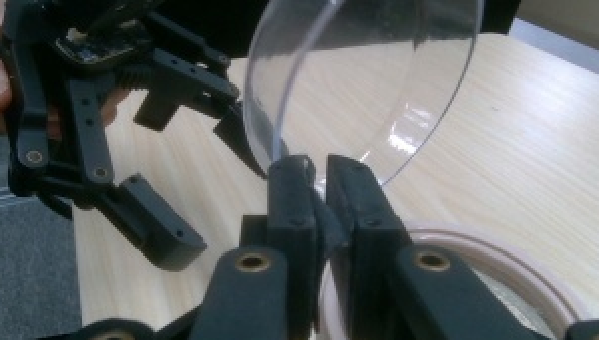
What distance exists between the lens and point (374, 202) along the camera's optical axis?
3.32 inches

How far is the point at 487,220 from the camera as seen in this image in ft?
0.986

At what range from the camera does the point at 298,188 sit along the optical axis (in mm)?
89

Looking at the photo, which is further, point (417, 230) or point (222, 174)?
point (222, 174)

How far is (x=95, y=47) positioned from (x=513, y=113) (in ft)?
1.267

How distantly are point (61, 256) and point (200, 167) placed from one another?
0.889 metres

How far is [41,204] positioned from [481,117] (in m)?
1.160

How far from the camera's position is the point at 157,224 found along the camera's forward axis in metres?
0.159

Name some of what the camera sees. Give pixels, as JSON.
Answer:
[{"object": "jug", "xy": [467, 248]}, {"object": "clear round lid", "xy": [364, 49]}]

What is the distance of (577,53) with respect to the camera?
172.3 centimetres

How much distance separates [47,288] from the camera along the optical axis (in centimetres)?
94.8

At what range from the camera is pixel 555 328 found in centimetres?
13.2

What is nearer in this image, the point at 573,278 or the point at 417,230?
the point at 417,230

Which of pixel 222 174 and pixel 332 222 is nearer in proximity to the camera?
pixel 332 222

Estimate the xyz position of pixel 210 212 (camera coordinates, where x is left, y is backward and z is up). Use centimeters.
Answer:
(5.9, -28.3, -2.8)

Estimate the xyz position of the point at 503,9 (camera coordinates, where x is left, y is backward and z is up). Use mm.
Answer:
(-626, -1367, 496)

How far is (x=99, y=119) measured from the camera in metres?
0.169
